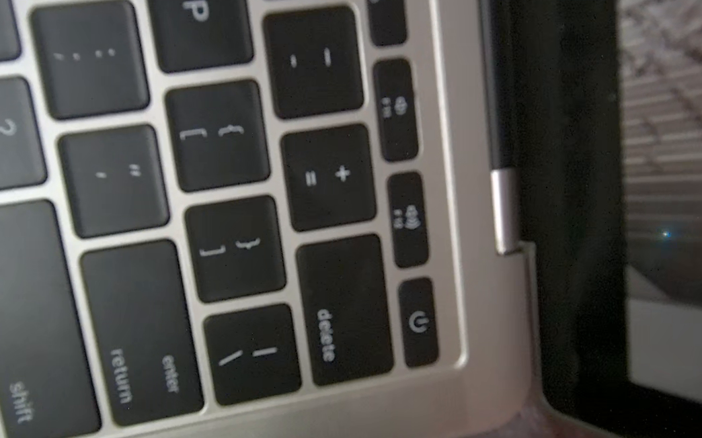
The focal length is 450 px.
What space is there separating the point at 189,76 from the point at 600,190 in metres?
0.073

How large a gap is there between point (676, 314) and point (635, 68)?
0.119 ft

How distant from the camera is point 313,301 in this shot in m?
0.085

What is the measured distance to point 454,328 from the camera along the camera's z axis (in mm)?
91

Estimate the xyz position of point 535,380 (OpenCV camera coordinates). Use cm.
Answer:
(3.8, 3.2, 9.6)

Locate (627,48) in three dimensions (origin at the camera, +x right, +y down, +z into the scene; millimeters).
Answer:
(42, -24, 74)

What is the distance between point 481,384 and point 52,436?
0.082 m

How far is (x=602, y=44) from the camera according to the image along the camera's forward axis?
0.077 metres

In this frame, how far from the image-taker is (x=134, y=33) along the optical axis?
2.95 inches

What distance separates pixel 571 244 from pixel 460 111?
0.031 meters

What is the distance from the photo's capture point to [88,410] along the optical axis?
0.078m

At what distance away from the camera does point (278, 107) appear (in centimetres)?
8.1

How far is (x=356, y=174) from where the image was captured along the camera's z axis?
0.084 meters

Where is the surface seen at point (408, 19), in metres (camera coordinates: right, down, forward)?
(0.010, -0.033, 0.084)

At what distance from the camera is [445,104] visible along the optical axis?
8.6cm

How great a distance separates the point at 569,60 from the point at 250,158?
0.187 ft

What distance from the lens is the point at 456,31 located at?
8.6cm

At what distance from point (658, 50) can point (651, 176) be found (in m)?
0.017
